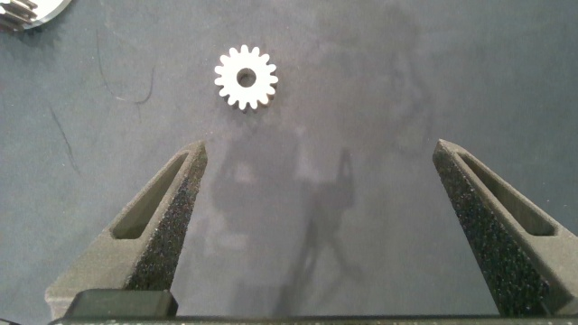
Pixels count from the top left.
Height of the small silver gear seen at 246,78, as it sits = 3 cm
